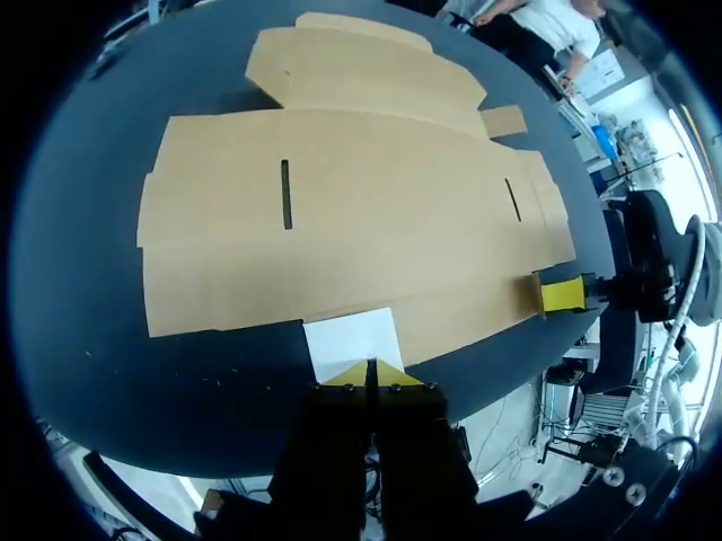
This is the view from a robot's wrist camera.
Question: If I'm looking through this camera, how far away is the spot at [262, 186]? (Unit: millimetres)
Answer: around 116 mm

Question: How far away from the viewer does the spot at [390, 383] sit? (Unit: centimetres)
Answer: around 8.8 cm

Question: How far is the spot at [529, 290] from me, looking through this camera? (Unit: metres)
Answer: around 0.176 m

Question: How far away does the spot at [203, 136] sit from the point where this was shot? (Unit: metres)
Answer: around 0.105 m

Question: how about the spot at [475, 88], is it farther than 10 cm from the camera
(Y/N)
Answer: Y

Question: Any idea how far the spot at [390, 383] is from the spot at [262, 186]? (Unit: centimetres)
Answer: around 12.0 cm

